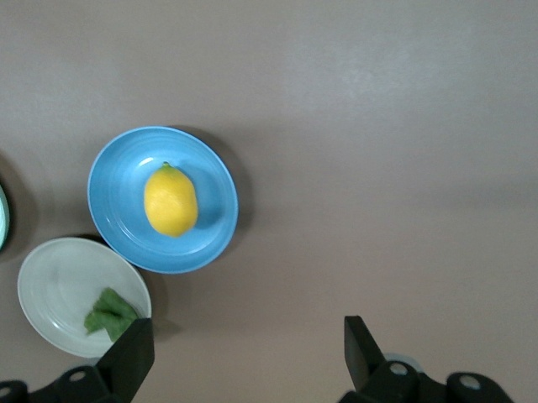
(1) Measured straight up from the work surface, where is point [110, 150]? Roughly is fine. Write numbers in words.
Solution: Twenty-seven millimetres.
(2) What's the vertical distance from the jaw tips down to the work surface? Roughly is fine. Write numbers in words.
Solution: Two hundred seventy-three millimetres.
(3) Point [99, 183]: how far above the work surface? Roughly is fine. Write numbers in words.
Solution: Twenty-four millimetres.
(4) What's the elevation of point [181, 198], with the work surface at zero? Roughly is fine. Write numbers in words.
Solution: Fifty-six millimetres.
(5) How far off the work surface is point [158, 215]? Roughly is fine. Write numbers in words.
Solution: Sixty-five millimetres.
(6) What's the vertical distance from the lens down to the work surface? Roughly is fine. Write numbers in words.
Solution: Four hundred thirteen millimetres.
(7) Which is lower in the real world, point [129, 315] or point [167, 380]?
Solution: Point [167, 380].
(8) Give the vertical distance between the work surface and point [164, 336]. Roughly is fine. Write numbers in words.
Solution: Zero millimetres.
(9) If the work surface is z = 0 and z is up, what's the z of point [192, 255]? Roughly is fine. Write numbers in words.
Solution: Sixteen millimetres.
